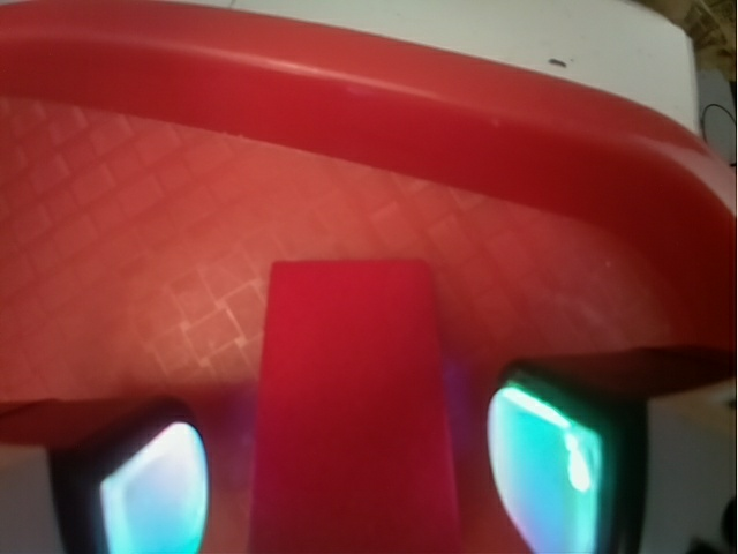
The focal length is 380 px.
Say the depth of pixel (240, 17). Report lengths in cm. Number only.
6.6
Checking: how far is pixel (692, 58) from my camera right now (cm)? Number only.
8.6
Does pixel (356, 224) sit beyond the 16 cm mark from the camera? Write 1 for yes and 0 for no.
0
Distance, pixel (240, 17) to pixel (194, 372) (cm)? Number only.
6.7
